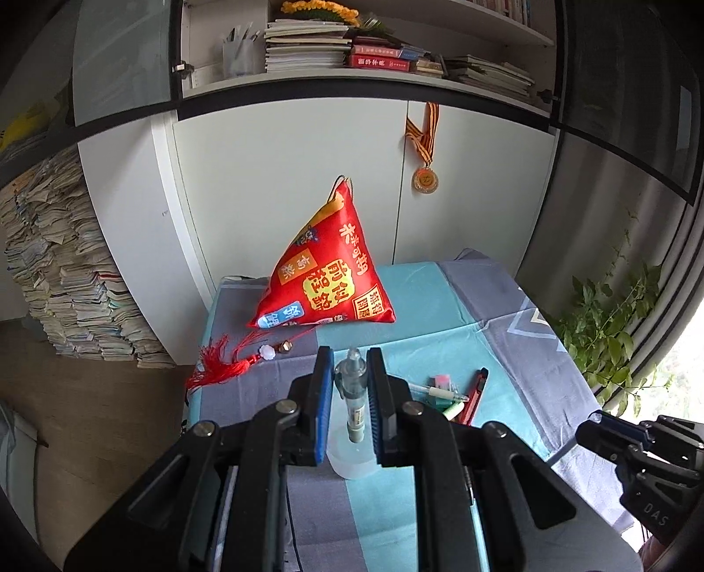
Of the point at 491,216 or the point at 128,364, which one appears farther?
the point at 128,364

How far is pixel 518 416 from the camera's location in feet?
0.92

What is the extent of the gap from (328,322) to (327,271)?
8.3 centimetres

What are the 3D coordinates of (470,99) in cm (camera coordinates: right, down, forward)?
(29.3, -47.1, 51.0)

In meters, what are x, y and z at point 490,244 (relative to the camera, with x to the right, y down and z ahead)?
(0.454, -0.142, 0.807)

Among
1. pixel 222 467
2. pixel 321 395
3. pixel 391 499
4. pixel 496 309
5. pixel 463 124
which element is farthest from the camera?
pixel 463 124

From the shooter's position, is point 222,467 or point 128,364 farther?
point 128,364

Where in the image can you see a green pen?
(350,397)

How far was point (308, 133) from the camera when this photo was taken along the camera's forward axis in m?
0.50

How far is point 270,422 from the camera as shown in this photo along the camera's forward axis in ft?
0.23

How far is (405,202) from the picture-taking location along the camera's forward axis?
65.8cm

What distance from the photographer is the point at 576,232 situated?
64.6cm

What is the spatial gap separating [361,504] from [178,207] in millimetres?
658

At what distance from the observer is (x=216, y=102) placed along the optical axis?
0.42 m

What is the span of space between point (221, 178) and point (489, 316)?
0.61 metres

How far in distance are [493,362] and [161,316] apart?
834 mm

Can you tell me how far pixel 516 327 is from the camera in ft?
1.30

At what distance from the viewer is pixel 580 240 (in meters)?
0.63
